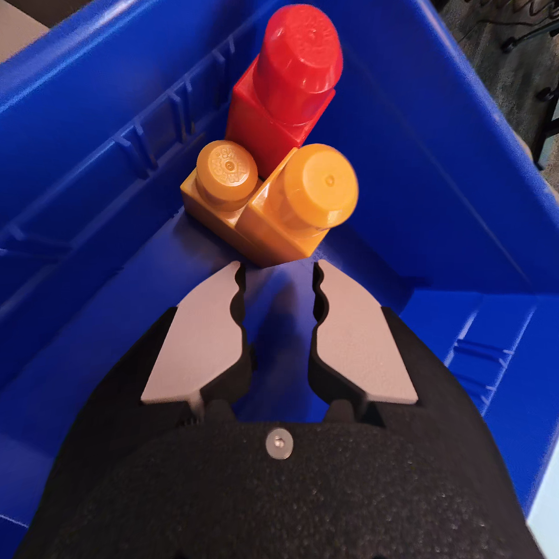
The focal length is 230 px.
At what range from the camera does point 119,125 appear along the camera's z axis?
71mm

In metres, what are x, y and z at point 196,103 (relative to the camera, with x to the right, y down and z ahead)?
(-0.032, -0.069, 0.092)

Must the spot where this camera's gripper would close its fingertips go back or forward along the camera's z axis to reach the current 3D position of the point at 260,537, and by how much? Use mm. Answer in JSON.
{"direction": "back", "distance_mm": 106}

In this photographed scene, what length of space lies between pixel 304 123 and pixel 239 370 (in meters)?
0.093

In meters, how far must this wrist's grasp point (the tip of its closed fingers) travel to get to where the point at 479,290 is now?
0.139

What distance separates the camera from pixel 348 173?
0.242 ft

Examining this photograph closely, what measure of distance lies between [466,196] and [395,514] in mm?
134

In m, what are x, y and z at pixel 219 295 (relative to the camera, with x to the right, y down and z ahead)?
(-0.025, 0.007, 0.099)

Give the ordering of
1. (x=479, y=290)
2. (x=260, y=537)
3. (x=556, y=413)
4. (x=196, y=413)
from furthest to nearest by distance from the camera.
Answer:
(x=479, y=290) > (x=556, y=413) > (x=196, y=413) > (x=260, y=537)

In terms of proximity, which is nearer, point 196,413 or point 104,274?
point 196,413

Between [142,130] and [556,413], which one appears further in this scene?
[556,413]

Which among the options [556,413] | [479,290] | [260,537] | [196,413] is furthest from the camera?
[479,290]

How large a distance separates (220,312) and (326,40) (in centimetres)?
9.6

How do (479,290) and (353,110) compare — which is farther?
(479,290)

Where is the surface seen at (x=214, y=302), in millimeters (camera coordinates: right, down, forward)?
(-27, 9, 95)

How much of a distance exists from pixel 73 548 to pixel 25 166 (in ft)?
0.258

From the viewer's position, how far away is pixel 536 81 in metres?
1.420

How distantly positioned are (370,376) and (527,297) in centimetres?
14.2

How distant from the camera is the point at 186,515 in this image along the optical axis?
0.040 metres

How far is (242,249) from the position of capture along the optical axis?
0.144 meters

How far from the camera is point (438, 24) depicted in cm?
8.0

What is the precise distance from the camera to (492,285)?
0.492 feet

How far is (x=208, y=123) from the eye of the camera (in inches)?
4.21

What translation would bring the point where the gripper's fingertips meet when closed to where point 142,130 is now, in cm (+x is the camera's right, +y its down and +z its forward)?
(-4.5, -4.0, -6.7)

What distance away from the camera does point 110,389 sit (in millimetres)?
64

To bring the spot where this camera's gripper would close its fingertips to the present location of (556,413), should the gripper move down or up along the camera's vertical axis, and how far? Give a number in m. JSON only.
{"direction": "down", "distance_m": 0.068}

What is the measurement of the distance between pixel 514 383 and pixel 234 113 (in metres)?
0.186
